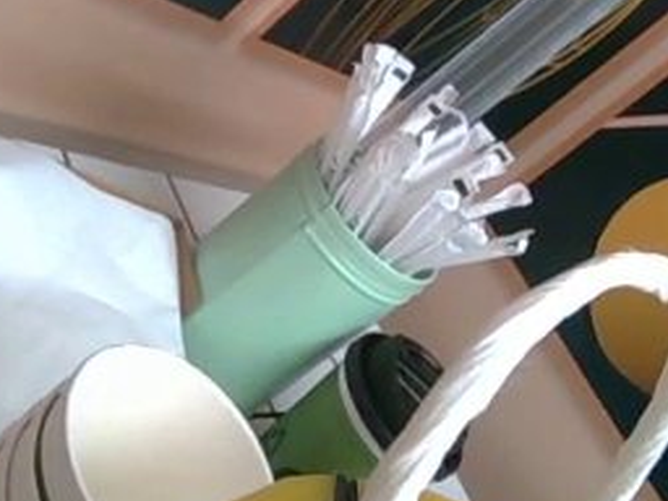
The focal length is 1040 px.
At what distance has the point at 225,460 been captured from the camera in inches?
14.18

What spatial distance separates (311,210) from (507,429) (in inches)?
15.02

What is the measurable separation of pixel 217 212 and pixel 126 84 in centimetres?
12.6

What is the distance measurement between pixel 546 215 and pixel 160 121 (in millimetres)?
331

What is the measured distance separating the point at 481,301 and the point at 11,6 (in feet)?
1.535

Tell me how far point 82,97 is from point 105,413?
16.56 inches

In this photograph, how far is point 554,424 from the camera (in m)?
0.843

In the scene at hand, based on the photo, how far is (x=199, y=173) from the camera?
2.622ft

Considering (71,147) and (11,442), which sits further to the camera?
(71,147)

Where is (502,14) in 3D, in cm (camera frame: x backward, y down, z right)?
(-86.2, -20.1, 14.3)

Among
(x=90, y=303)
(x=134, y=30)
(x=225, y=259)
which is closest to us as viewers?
(x=90, y=303)

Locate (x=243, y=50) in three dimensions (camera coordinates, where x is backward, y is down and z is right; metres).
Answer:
(-0.742, -0.146, -0.066)

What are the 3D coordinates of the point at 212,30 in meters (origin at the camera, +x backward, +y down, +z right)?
(-0.704, -0.153, -0.084)

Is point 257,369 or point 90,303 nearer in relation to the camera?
point 90,303

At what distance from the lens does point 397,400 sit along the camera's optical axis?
1.814ft

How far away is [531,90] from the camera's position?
0.886 meters

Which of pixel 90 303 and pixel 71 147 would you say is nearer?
pixel 90 303

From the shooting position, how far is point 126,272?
0.574m

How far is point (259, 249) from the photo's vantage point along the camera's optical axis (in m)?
0.574

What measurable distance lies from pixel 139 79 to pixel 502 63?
1.073 feet

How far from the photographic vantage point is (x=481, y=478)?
0.864 meters

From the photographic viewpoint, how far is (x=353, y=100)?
536 millimetres

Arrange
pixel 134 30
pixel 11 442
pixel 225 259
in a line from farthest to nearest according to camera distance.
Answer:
pixel 134 30 → pixel 225 259 → pixel 11 442
